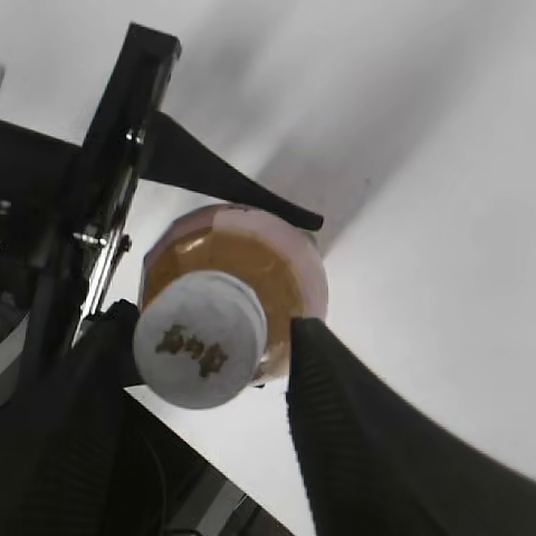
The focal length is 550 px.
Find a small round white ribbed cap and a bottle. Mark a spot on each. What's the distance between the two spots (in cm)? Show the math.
Small round white ribbed cap: at (201, 334), depth ~ 11.9 cm
Bottle: at (268, 270), depth ~ 15.3 cm
Gap across the image ~ 2.2 cm
Depth gap = 15.3 - 11.9 = 3.4 cm
Distance = sqrt(gap across the image**2 + depth gap**2) = sqrt(2.2**2 + 3.4**2) = 4.0 cm
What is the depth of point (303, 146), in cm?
32.4
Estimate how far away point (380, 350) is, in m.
0.329
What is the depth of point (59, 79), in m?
0.351
